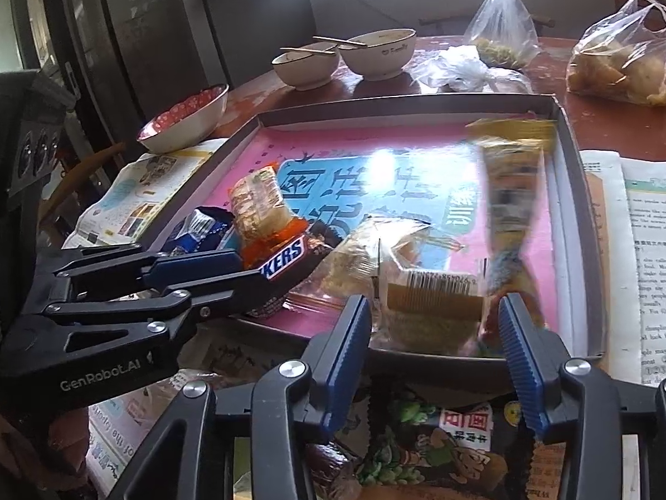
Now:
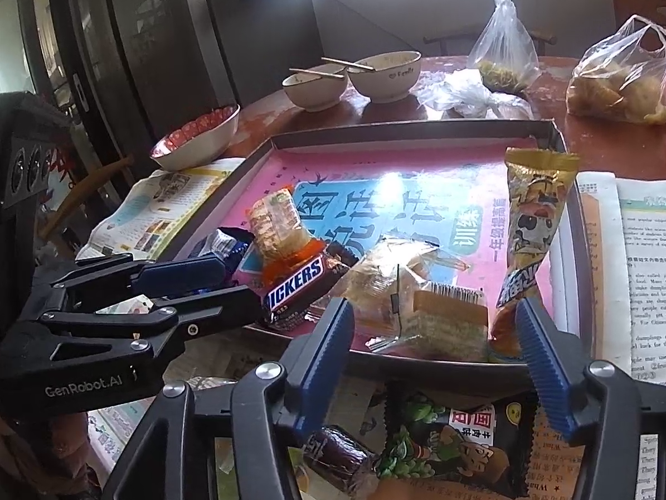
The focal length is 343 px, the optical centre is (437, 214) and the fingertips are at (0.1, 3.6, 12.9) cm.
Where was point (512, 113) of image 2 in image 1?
[510, 87]
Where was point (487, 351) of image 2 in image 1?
[480, 344]
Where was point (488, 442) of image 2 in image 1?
[484, 447]
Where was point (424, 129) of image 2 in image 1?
[417, 104]
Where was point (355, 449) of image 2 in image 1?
[335, 452]
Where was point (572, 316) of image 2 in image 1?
[577, 304]
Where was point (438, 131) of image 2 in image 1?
[431, 106]
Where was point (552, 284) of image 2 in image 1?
[555, 268]
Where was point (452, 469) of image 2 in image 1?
[444, 474]
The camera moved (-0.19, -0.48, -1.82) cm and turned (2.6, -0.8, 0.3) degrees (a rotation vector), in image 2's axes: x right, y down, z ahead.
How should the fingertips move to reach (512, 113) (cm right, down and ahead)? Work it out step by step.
Same point in image 1: (510, 87)
Lens distortion: small
Without the rotation = (510, 87) rotated by (-2.6, 0.8, -0.3) degrees = (513, 104)
Shift in y = 104 - 113 = -9 px, too small to triangulate
Depth ≈ 32.4 cm
Right of the camera ≈ 7.4 cm
Down from the camera ≈ -10.0 cm
From the fingertips = (right, down, depth) - fingertips = (7.4, -10.0, 32.4) - (0.1, 3.6, 12.9) = (7.3, -13.6, 19.5) cm
Would closing now pinch that exact spot? no
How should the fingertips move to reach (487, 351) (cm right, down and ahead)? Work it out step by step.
Same point in image 1: (480, 344)
Lens distortion: too large to triangulate
Depth ≈ 14.4 cm
Right of the camera ≈ 2.2 cm
Down from the camera ≈ 6.2 cm
From the fingertips = (right, down, depth) - fingertips = (2.2, 6.2, 14.4) - (0.1, 3.6, 12.9) = (2.1, 2.6, 1.5) cm
Would closing now pinch that exact spot? no
